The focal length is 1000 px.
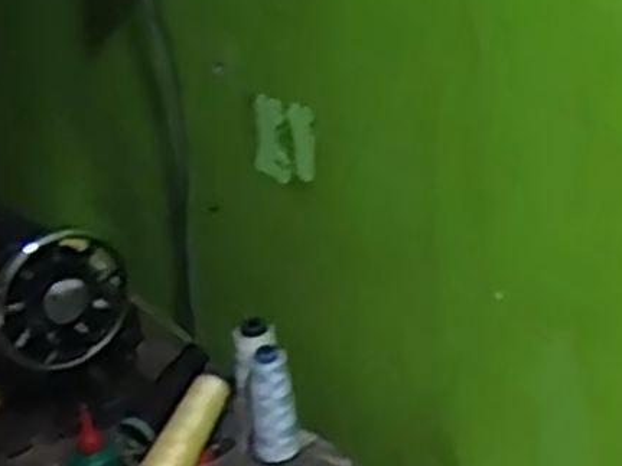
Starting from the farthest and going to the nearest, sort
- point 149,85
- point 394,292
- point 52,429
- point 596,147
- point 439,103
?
point 149,85, point 52,429, point 394,292, point 439,103, point 596,147

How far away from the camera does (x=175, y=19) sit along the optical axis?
38.26 inches

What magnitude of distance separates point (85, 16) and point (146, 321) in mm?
349

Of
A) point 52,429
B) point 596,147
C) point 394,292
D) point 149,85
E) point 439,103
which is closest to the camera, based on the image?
point 596,147

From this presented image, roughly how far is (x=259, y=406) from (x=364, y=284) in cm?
14.8

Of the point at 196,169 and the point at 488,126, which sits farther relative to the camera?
the point at 196,169

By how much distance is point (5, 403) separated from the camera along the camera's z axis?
3.296 ft

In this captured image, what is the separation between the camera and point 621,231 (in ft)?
2.302

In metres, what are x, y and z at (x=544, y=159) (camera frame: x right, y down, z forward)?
(0.171, -0.054, 0.728)

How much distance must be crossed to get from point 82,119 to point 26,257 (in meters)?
0.394

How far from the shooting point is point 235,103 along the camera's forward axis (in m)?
0.979

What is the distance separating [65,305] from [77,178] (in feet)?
1.222

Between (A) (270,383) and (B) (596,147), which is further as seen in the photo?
(A) (270,383)

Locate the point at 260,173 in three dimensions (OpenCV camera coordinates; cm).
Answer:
(-5.0, -5.8, 98.4)

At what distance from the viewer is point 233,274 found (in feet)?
3.426

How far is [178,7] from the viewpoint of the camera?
0.969 m

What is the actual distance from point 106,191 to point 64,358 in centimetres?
37.6

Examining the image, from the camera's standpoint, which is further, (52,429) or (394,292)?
(52,429)

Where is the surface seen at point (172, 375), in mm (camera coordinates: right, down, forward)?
(-130, 134, 952)

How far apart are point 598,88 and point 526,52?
0.058m

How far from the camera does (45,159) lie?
127.3 cm

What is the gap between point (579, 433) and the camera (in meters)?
0.776

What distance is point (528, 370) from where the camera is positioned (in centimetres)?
79.9
